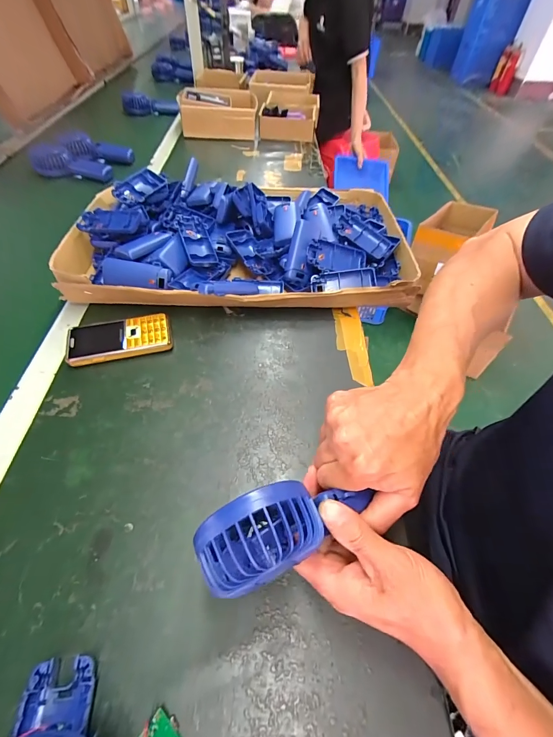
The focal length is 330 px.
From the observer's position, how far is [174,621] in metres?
0.260

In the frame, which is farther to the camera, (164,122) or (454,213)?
(454,213)

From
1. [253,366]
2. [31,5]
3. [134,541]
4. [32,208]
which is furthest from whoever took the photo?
[31,5]

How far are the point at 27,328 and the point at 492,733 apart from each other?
1.132 metres

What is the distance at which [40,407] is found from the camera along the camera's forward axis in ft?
1.239

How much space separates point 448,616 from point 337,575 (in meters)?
0.073

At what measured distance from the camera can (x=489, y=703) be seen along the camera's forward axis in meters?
0.202

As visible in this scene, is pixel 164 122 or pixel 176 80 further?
pixel 176 80

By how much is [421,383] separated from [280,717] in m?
0.266

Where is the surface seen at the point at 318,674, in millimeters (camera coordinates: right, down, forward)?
(32, 230, 244)

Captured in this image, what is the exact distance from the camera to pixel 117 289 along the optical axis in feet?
1.418

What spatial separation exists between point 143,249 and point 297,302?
0.242 metres

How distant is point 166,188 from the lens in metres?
0.580

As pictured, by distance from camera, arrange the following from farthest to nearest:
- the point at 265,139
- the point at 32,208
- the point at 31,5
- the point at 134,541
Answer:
the point at 31,5 > the point at 265,139 > the point at 32,208 > the point at 134,541

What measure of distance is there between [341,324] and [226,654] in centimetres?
38.0

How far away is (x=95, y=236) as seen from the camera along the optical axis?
19.94 inches

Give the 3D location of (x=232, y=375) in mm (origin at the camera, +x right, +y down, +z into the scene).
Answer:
(-55, 9, 411)

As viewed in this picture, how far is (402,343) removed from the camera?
1.393 metres

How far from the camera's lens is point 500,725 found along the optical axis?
0.652ft

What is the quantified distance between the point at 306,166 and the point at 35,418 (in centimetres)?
83.1

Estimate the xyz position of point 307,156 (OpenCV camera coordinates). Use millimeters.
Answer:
(85, -581, 892)

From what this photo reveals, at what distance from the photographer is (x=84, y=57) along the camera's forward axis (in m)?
1.179
